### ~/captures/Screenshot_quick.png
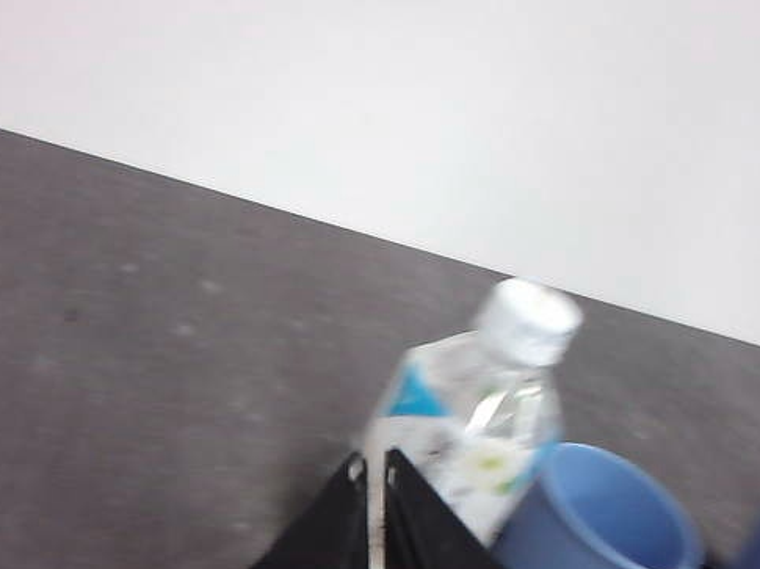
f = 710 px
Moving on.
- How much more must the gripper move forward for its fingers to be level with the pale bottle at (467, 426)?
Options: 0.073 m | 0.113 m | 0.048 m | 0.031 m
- 0.113 m
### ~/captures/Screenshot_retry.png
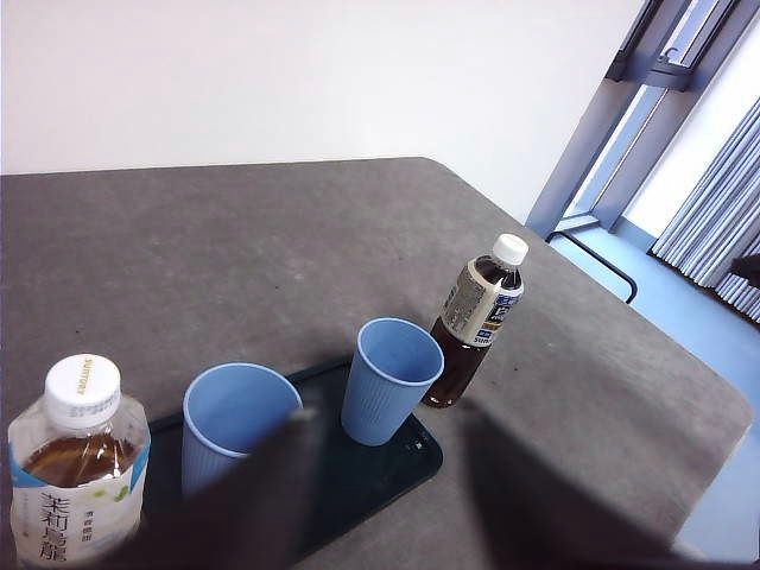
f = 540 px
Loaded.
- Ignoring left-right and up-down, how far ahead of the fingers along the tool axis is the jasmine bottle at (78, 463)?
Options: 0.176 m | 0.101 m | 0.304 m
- 0.101 m
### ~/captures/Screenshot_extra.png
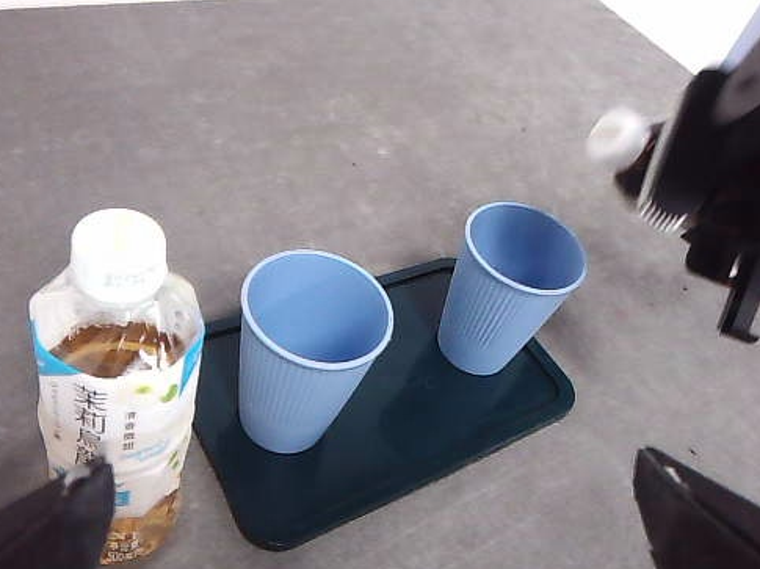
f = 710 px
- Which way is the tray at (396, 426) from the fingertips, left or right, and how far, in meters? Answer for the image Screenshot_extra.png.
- 0.013 m to the right.
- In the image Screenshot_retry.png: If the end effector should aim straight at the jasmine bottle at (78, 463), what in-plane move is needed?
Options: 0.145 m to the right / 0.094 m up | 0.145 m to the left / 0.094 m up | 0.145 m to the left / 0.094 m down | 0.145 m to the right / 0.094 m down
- 0.145 m to the left / 0.094 m down
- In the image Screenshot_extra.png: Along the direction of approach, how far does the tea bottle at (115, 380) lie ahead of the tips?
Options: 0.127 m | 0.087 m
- 0.127 m
